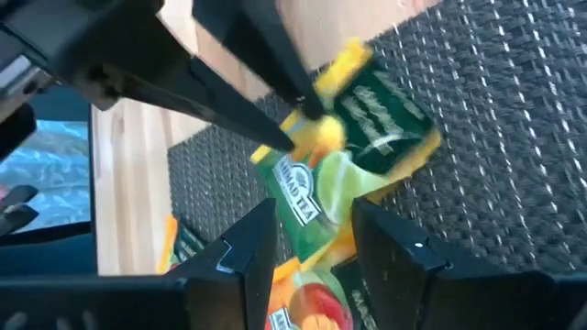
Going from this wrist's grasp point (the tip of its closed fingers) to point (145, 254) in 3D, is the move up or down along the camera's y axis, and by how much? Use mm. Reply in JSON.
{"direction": "down", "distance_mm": 55}

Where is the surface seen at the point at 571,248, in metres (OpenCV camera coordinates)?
(0.072, 0.022, 0.076)

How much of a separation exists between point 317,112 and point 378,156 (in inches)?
1.29

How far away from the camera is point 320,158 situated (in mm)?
124

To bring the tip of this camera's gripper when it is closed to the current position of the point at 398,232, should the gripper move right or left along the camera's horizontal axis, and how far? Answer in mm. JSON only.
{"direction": "right", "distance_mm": 18}

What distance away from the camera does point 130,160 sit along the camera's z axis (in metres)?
0.27

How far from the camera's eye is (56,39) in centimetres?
7.9

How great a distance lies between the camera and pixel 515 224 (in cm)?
8.4

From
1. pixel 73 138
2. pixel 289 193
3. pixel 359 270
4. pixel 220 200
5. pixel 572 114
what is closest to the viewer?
pixel 572 114

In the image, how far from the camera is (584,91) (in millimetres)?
76

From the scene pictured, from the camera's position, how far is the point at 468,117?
3.65 inches

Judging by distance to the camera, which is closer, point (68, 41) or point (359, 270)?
point (68, 41)

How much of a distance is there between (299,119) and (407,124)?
48 millimetres

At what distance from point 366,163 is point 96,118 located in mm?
349

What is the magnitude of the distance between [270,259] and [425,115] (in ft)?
0.23

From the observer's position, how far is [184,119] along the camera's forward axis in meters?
0.21

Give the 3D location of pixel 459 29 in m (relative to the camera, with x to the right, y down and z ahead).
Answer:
(0.054, -0.043, 0.096)

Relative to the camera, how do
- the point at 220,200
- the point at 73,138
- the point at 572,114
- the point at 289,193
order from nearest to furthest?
1. the point at 572,114
2. the point at 289,193
3. the point at 220,200
4. the point at 73,138

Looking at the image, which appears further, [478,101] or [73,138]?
[73,138]

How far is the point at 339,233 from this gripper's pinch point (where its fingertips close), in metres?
0.01

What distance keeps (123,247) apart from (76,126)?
2.21m

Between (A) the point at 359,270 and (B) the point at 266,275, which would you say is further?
(A) the point at 359,270

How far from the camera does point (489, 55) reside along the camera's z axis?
0.09m

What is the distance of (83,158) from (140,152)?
2141 mm

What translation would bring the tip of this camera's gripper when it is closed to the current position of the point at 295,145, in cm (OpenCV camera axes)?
(-0.8, -2.7, 2.4)

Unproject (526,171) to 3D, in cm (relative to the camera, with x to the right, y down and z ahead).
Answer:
(6.6, 0.2, 8.2)

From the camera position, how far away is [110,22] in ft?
0.27
